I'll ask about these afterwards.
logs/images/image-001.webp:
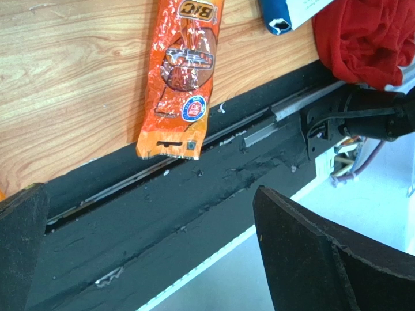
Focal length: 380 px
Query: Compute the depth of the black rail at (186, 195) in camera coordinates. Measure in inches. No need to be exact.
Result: 14 inches
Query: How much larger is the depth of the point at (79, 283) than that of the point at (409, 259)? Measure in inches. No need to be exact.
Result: 8 inches
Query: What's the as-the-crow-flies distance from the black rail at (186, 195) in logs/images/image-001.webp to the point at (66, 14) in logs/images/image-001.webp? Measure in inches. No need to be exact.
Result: 8 inches
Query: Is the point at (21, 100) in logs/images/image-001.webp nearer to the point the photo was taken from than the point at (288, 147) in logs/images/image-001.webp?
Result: Yes
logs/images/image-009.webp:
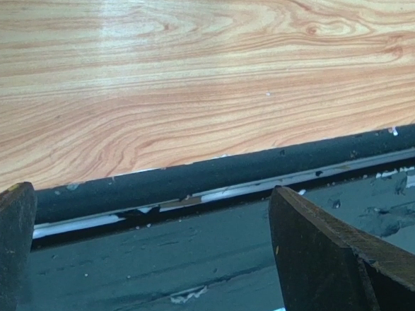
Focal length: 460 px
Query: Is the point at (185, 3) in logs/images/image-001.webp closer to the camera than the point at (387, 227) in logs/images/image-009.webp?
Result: Yes
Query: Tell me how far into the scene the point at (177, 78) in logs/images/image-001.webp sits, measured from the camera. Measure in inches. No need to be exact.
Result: 12 inches
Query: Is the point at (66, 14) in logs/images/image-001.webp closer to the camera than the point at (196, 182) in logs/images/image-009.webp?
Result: Yes
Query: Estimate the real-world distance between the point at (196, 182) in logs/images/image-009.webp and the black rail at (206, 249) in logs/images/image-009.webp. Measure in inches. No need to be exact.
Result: 2 inches
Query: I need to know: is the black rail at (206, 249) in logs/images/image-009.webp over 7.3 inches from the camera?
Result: Yes
